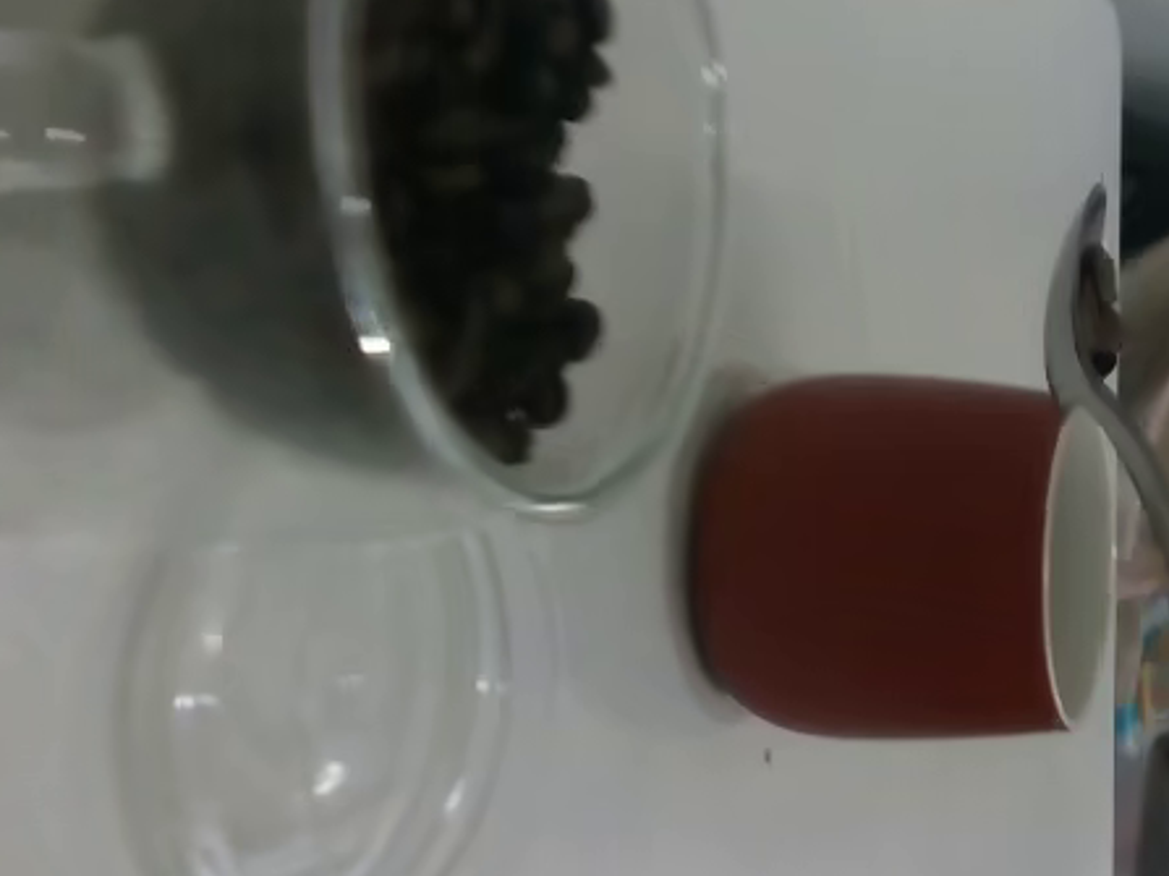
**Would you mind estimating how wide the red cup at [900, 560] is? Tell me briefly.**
A grasp on the red cup at [900, 560] requires a jaw opening of about 10.9 cm.

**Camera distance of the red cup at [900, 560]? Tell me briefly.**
The red cup at [900, 560] is at a depth of 35.4 cm.

